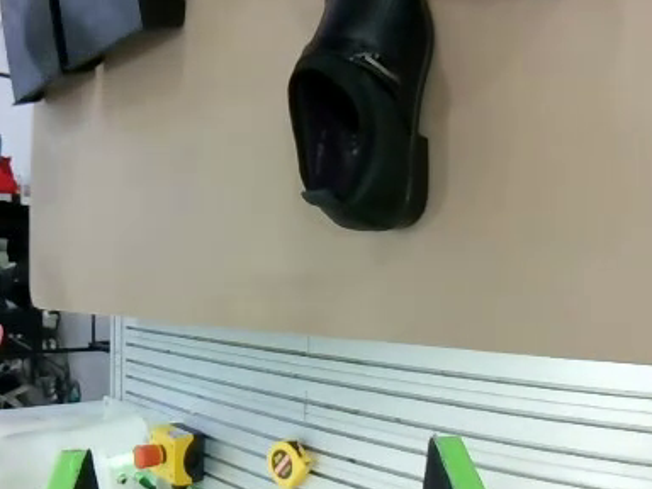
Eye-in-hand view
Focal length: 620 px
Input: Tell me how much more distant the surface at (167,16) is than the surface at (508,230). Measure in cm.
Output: The gap is 27.6 centimeters.
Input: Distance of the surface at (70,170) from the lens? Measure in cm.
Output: About 95.6 centimeters.
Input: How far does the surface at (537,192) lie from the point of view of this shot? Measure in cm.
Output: I'd say 43.2 centimeters.
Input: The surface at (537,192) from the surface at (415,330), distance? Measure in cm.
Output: Close to 15.0 centimeters.
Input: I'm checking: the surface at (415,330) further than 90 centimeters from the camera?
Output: No
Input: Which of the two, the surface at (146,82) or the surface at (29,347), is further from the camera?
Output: Farther: the surface at (29,347)
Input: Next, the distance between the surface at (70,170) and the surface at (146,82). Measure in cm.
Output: Just about 25.7 centimeters.
